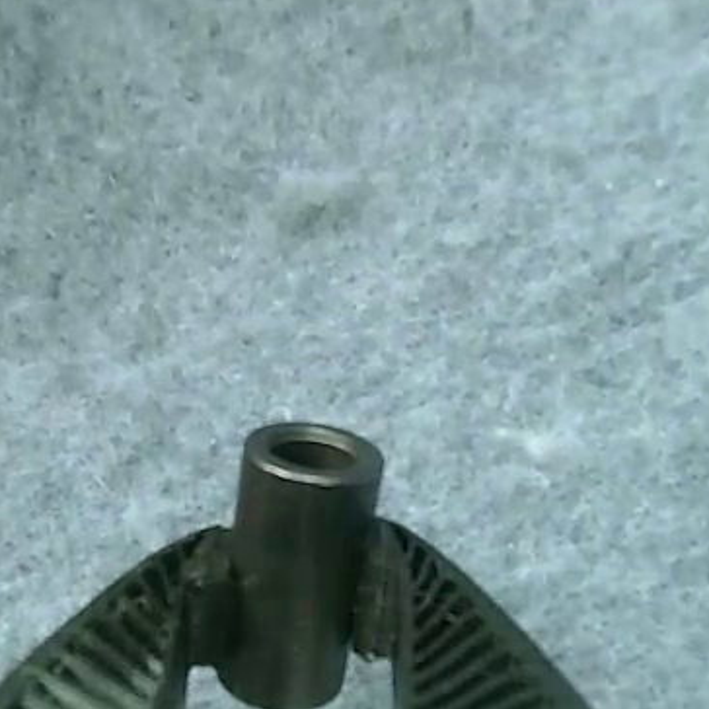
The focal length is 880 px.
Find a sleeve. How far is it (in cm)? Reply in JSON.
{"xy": [308, 497], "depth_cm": 10.2}
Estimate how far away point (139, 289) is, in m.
0.16
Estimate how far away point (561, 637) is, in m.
0.14
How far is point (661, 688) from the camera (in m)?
0.14
